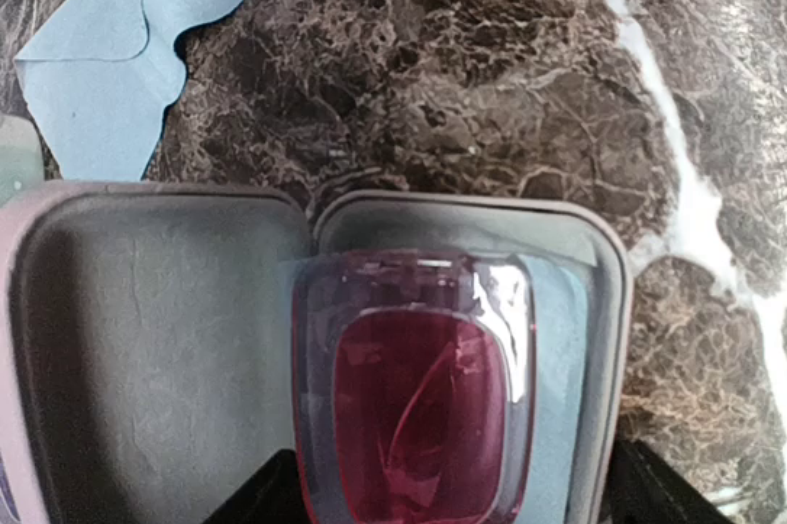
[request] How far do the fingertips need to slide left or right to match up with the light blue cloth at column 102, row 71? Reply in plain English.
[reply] Relative to the jaws, the side-to-side position of the light blue cloth at column 102, row 71 is 0.138 meters left.
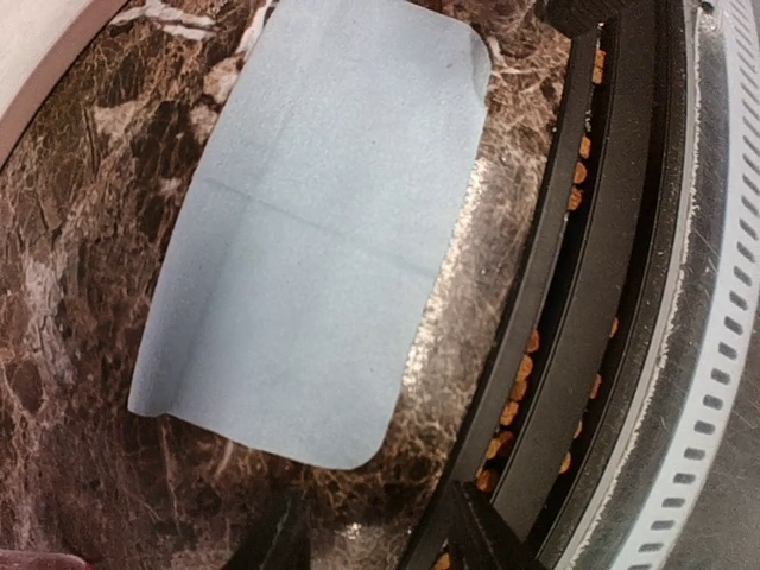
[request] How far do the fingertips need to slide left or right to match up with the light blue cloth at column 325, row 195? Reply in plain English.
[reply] Relative to the jaws, the side-to-side position of the light blue cloth at column 325, row 195 is 0.014 meters left.
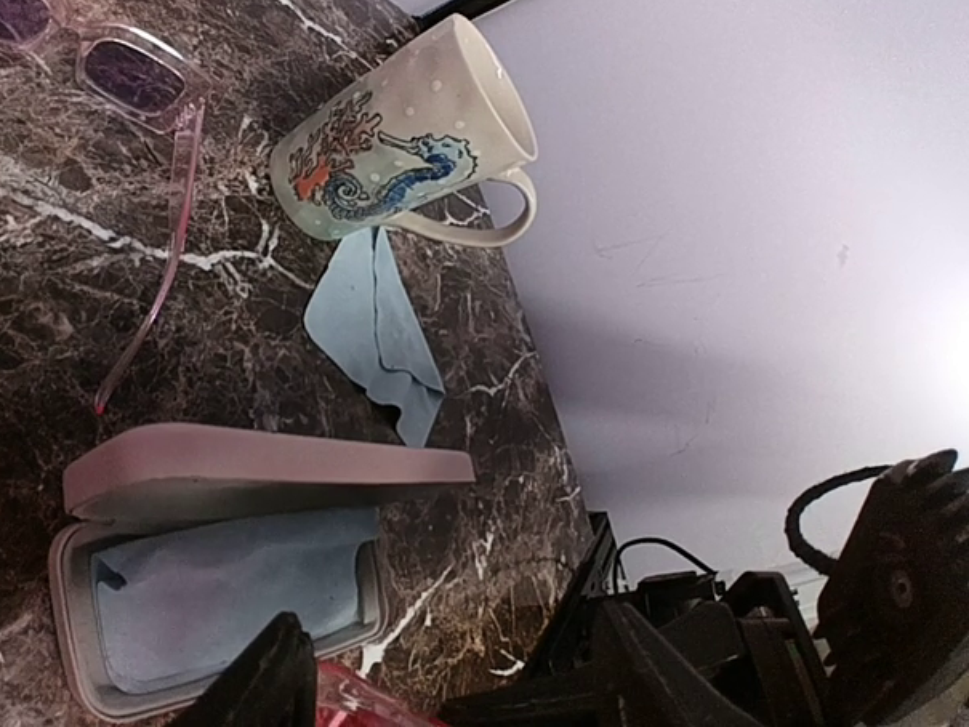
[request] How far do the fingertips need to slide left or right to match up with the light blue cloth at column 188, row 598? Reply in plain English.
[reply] Relative to the jaws, the side-to-side position of the light blue cloth at column 188, row 598 is 0.099 meters left.
